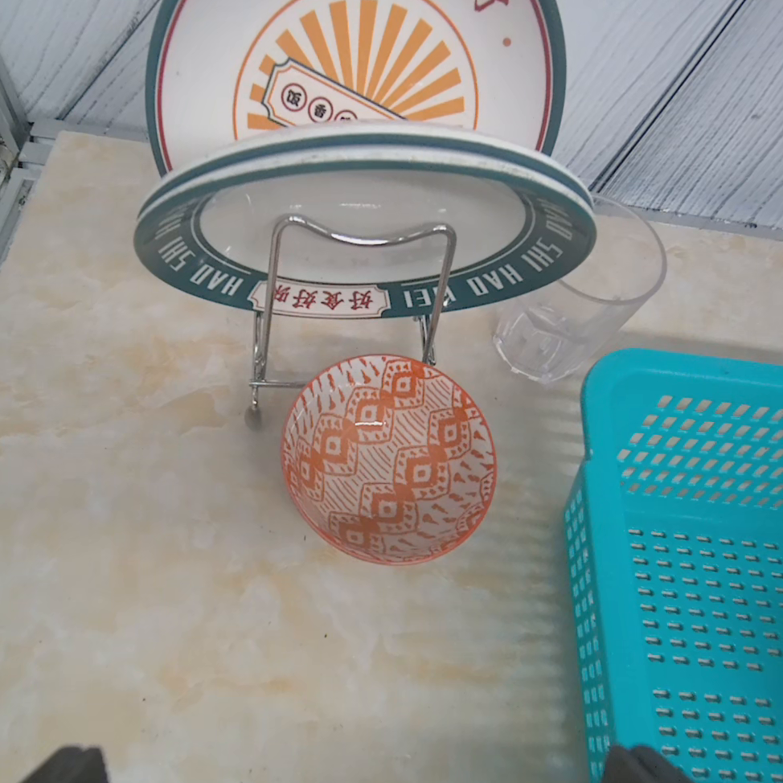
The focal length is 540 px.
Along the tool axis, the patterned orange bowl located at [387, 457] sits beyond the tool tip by 9.2 in.
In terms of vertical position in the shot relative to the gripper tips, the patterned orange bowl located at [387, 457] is further up.
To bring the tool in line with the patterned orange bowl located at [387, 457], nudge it right.
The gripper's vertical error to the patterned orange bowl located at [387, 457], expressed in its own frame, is 2.5 in down.
